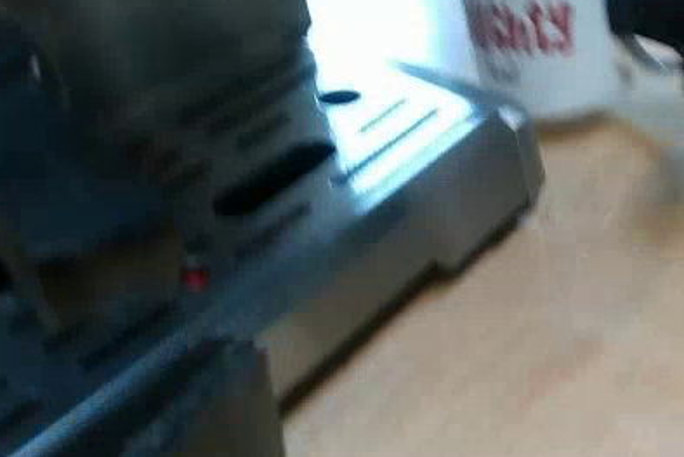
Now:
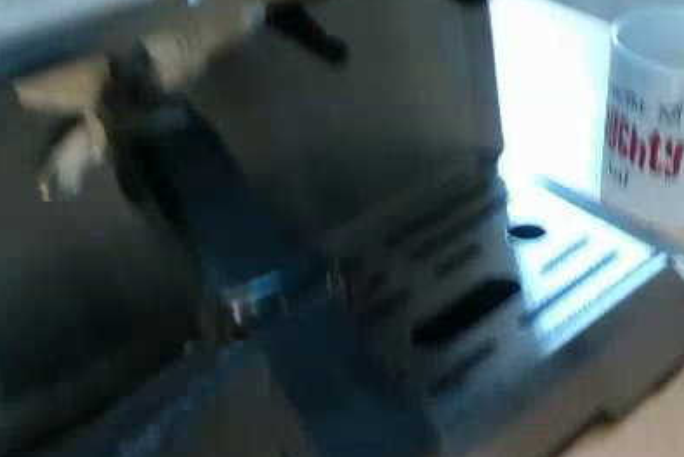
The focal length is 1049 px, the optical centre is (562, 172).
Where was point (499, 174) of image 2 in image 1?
[307, 47]
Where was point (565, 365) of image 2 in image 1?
[385, 221]
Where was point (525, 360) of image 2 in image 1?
[341, 218]
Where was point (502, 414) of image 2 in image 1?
[322, 273]
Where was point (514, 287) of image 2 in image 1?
[327, 151]
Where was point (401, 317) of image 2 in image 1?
[203, 191]
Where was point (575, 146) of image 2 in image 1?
[394, 24]
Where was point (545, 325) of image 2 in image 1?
[363, 184]
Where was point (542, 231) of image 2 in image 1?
[356, 96]
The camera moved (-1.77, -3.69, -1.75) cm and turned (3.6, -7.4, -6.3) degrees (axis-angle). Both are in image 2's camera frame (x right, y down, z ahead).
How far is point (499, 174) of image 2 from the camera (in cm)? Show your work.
Same point in image 1: (307, 47)
Lens distortion: small
Corrected for the turn = (307, 47) rotated by (-3.6, 7.4, 6.3) degrees = (459, 96)
Parallax in y = 96 - 174 = -78 px
Pixels from centre = 96 - 172 = -76 px
Depth = (focal length × move down - pixels from centre × move ahead) / parallax = (1049 × (-3.69) - (-76) × (-1.75)) / (-78) = (-3870.81 - 133) / (-78) = -4003.81 / (-78) = 51.3 cm
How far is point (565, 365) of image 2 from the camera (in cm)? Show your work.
Same point in image 1: (385, 221)
Lens distortion: small
Corrected for the turn = (385, 221) rotated by (-3.6, 7.4, 6.3) degrees = (514, 274)
Parallax in y = 274 - 365 = -91 px
Pixels from centre = 274 - 172 = 102 px
Depth = (focal length × move down - pixels from centre × move ahead) / parallax = (1049 × (-3.69) - 102 × (-1.75)) / (-91) = (-3870.81 - (-178.5)) / (-91) = -3692.31 / (-91) = 40.6 cm
